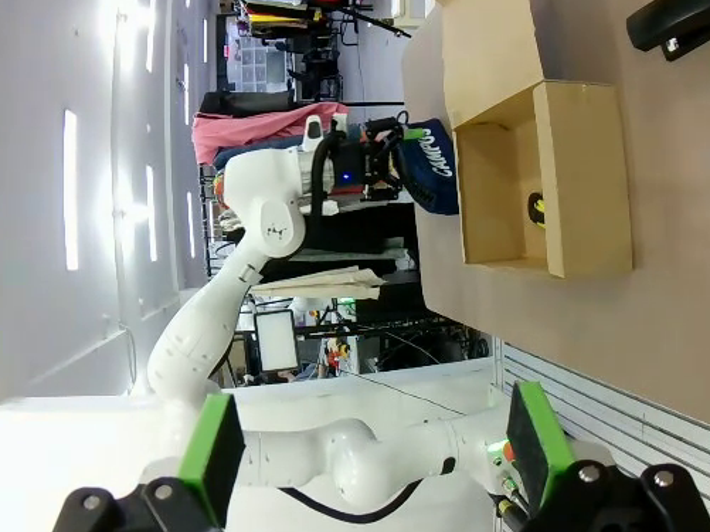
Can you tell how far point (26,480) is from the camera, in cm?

178.7 cm

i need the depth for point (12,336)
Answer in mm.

2221 mm

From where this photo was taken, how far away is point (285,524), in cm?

160.6 cm

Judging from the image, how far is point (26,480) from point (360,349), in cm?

216.4 cm

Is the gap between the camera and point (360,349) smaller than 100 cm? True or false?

False

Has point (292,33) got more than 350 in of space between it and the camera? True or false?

False

